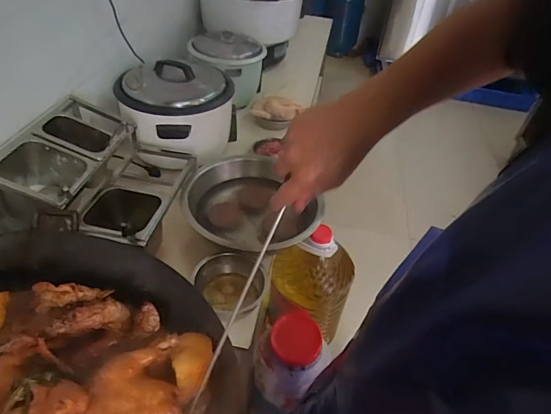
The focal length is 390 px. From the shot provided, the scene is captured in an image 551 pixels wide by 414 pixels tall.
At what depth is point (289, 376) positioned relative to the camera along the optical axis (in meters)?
1.080

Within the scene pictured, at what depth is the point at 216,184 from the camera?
119.2cm

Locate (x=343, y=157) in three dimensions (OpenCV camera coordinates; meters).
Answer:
(0.075, -0.054, 0.427)

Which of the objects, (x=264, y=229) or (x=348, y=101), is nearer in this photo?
(x=348, y=101)

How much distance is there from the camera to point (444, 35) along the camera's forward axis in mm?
396

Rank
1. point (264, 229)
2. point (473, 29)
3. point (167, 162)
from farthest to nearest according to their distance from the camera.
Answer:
point (167, 162) → point (264, 229) → point (473, 29)

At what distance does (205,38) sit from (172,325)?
4.448 feet

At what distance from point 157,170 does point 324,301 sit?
684 millimetres

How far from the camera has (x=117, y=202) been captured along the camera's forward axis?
1.024 meters

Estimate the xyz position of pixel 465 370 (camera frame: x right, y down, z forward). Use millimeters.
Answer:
(118, 102, 243)

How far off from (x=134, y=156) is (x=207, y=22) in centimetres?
128.1

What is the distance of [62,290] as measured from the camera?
0.607 metres

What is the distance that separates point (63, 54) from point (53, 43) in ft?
0.184

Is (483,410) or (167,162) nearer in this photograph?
(483,410)

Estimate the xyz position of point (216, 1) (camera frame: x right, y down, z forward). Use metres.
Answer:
(-0.297, -1.031, 1.952)

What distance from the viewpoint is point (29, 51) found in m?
1.172

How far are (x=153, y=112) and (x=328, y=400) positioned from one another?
3.083 feet

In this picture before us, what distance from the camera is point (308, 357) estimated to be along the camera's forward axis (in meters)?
1.068

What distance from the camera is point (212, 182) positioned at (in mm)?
1185

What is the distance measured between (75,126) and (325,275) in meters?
0.833

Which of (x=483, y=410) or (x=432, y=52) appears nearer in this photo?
(x=483, y=410)

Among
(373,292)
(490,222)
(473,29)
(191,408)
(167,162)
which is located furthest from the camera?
(373,292)

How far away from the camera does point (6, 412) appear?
49.6 cm
